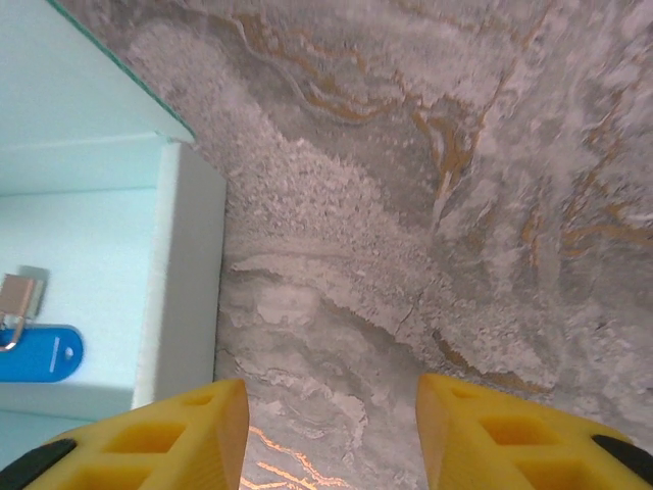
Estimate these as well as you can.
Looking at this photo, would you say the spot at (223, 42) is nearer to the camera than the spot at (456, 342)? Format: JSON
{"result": false}
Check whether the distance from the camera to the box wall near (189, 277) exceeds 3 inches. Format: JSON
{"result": true}
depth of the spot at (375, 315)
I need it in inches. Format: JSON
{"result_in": 5.6}
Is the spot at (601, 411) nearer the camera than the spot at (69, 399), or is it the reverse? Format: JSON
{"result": "spot at (601, 411)"}
